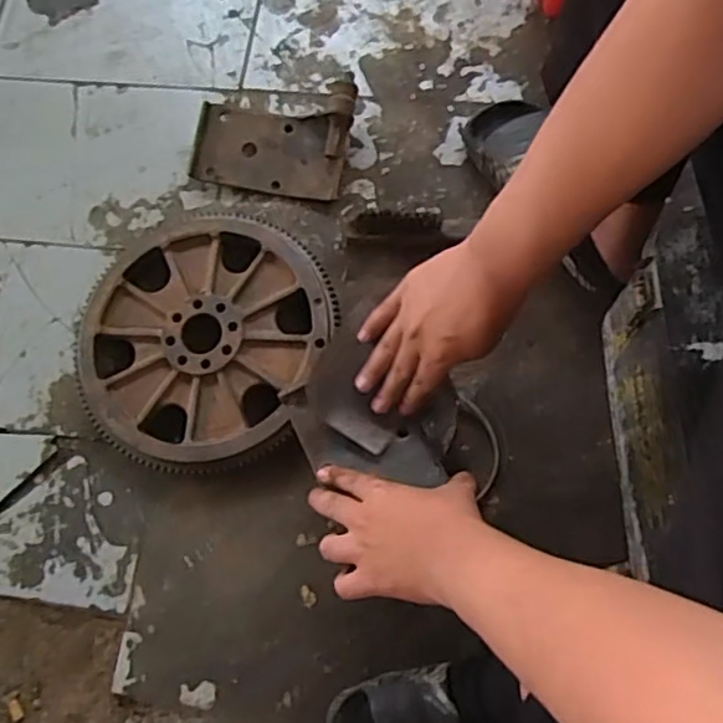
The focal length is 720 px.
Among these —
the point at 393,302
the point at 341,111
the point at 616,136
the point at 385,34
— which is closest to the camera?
the point at 616,136

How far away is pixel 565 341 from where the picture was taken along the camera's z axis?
2.741ft

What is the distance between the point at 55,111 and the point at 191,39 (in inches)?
8.27

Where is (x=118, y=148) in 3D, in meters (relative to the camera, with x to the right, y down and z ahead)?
(-0.323, -0.283, 0.955)

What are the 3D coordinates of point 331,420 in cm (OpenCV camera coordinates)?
(-2.8, 5.4, 65.6)

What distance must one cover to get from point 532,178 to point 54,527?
643mm

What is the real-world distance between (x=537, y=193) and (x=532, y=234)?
1.21 inches

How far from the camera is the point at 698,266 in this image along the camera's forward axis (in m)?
0.627

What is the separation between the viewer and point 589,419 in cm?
80.9

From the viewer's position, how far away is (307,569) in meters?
0.788

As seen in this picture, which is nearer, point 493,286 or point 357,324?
point 493,286

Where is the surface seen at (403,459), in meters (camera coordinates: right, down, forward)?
(0.038, 0.088, 0.648)

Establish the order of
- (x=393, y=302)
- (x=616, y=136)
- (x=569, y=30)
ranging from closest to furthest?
(x=616, y=136) < (x=393, y=302) < (x=569, y=30)

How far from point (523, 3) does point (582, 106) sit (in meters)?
0.631

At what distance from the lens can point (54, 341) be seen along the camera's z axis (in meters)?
0.883

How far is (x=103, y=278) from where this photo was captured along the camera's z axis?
855 mm

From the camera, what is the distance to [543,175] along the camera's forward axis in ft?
1.589

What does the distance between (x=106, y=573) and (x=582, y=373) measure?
0.579 metres

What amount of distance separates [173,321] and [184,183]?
21.0 cm

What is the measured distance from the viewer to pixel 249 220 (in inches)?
34.30

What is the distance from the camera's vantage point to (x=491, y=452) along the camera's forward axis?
807 mm

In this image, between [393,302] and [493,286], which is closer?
[493,286]

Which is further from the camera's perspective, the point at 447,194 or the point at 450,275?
the point at 447,194
